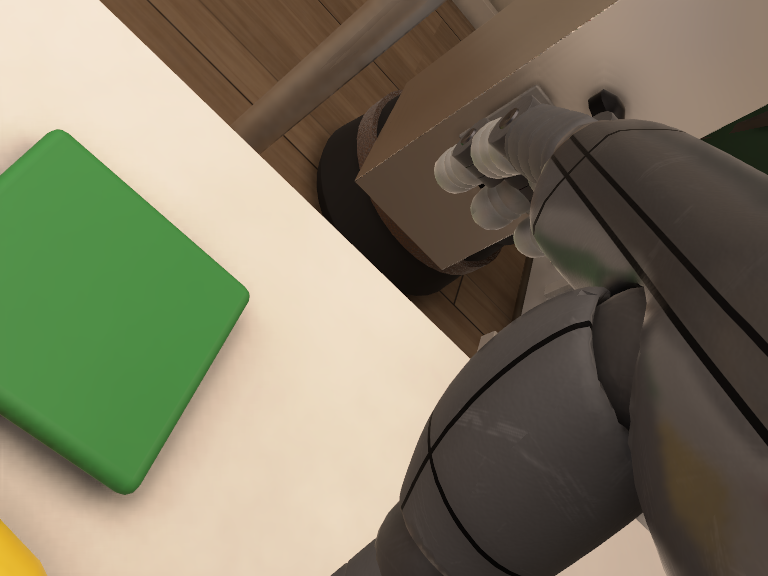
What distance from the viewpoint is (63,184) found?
1.122 feet

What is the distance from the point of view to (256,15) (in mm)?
1810

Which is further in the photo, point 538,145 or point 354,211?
point 354,211

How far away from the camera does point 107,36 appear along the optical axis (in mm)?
420

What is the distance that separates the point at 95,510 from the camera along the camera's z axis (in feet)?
1.047

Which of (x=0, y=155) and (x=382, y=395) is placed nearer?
(x=0, y=155)

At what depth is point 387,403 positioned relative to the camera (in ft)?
1.541

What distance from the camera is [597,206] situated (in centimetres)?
9.3

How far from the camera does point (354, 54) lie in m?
0.848

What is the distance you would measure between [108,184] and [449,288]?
1.628 m

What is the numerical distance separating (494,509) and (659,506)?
0.019m

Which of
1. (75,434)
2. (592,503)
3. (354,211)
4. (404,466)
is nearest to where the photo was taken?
(592,503)

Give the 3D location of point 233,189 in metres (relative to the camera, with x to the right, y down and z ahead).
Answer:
(-0.091, -0.060, 0.445)

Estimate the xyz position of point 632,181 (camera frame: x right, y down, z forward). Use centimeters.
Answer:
(3.1, -1.3, 9.0)

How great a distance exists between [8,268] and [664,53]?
0.572 meters

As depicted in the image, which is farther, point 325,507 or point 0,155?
point 325,507

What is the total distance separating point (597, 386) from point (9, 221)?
12.11 inches

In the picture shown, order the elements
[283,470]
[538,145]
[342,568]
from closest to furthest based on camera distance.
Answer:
[342,568], [538,145], [283,470]

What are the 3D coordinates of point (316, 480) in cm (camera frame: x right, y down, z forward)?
(-3.8, 10.7, 40.8)

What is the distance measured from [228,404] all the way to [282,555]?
82 mm

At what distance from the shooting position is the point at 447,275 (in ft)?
5.648

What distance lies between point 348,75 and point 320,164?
0.842m

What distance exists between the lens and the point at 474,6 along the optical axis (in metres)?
2.598
